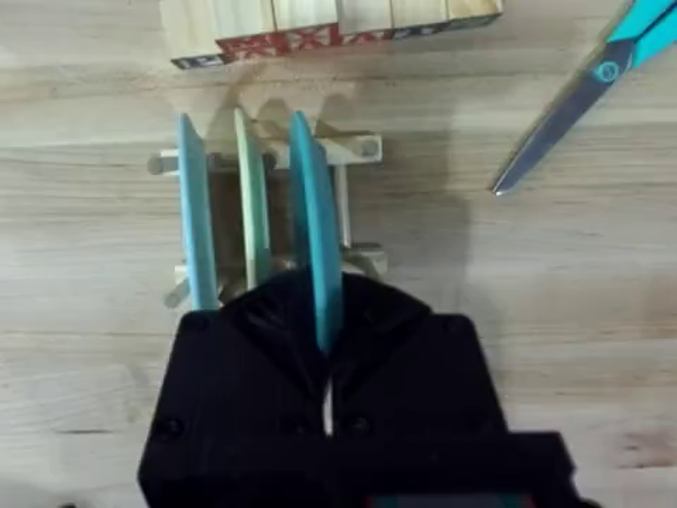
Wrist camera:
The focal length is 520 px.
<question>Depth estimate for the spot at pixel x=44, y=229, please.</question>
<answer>about 309 millimeters</answer>
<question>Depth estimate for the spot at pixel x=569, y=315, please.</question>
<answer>about 335 millimeters</answer>
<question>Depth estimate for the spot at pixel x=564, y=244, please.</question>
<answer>about 326 millimeters</answer>
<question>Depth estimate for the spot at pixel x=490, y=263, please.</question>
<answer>about 326 millimeters</answer>
